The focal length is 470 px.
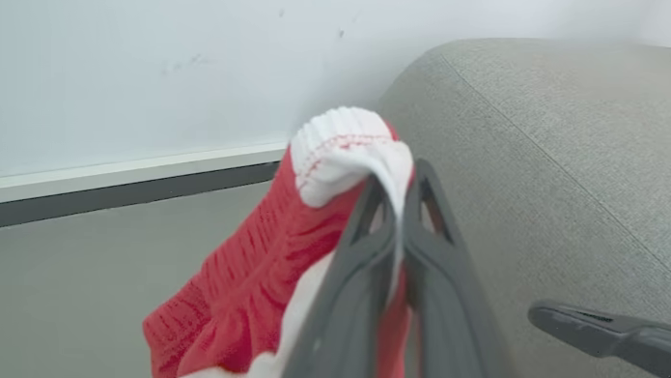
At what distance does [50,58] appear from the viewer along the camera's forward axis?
45.3 cm

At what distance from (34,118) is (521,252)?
0.488 m

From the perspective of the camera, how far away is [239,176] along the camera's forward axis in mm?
674

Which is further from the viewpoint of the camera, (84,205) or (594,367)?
(84,205)

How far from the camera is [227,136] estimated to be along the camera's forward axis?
2.047 feet

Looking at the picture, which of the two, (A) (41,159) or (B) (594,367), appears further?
(A) (41,159)

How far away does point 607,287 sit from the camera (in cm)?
36.0

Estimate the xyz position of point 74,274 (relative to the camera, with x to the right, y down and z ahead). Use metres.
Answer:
(-0.274, 0.089, 0.531)

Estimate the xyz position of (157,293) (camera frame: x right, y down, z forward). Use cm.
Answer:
(-19.2, 11.4, 54.5)

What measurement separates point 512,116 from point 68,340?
482 millimetres

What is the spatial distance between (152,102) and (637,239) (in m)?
0.502

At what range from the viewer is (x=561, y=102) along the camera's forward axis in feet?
1.455

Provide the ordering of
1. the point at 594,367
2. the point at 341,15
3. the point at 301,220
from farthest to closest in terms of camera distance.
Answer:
1. the point at 341,15
2. the point at 594,367
3. the point at 301,220

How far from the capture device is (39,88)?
0.467 metres

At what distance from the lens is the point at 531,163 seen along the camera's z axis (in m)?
0.413

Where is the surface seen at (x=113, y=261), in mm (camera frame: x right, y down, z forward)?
(-245, 80, 555)

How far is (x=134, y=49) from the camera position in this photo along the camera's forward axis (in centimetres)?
48.4

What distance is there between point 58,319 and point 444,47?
489mm

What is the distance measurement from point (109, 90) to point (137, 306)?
22.9 centimetres

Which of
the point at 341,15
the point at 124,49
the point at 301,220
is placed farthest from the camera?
the point at 341,15

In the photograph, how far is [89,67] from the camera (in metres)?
0.476

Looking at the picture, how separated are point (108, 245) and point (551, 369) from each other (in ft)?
1.593

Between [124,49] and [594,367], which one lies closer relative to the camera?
[594,367]
